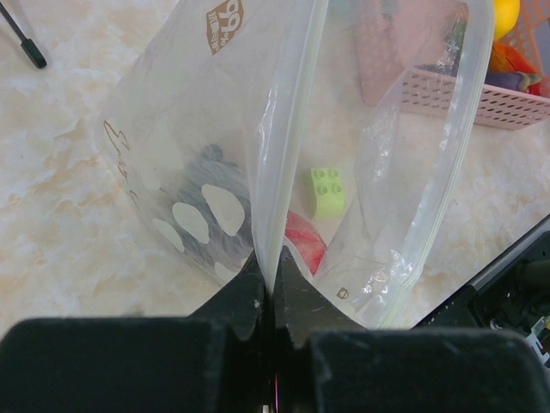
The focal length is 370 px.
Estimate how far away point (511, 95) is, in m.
0.418
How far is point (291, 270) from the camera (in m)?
0.114
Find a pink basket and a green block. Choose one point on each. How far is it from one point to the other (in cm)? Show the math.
Pink basket: pixel (512, 109), depth ≈ 45.5 cm
Green block: pixel (322, 176), depth ≈ 36.6 cm
Difference in the image plane ≈ 26.4 cm
Depth difference = 45.5 - 36.6 = 8.9 cm
Distance = √(difference in the image plane² + depth difference²) = √(26.4² + 8.9²) = 27.9 cm
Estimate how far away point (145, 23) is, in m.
0.356
